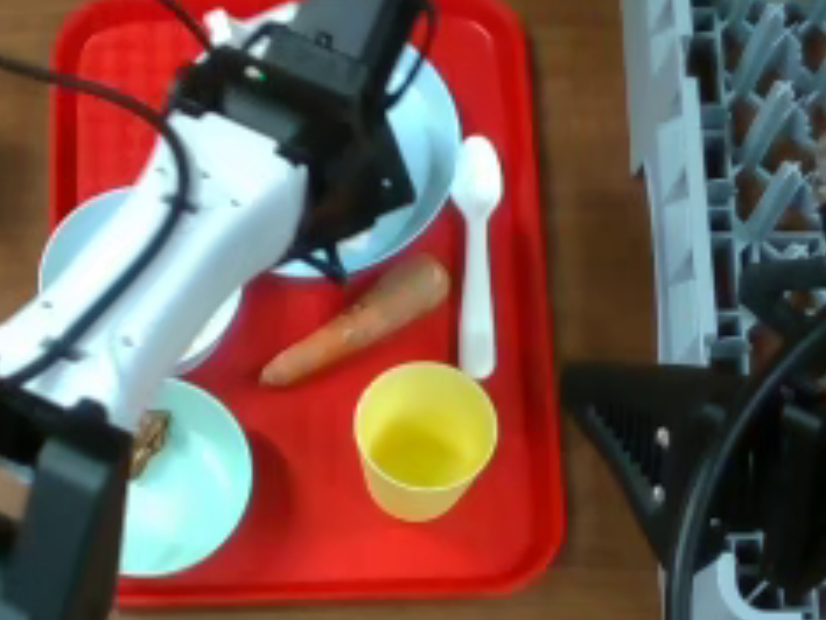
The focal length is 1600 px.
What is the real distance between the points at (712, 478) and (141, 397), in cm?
23.2
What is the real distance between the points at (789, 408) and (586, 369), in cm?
7.8
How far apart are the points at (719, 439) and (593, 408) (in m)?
0.072
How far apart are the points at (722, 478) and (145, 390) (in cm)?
23.4
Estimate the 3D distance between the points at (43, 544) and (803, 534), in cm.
25.6
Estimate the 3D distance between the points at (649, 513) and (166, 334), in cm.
20.7
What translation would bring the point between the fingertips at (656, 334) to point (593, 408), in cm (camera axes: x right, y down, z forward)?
-2.7, 2.7, -2.9
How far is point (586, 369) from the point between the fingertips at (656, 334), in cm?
5.1
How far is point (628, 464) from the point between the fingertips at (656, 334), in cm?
6.4
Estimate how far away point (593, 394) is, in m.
0.505
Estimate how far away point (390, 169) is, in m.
0.863
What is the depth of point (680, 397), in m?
0.454
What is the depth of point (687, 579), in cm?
48.5
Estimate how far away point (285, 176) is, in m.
0.659
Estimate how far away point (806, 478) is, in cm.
44.9
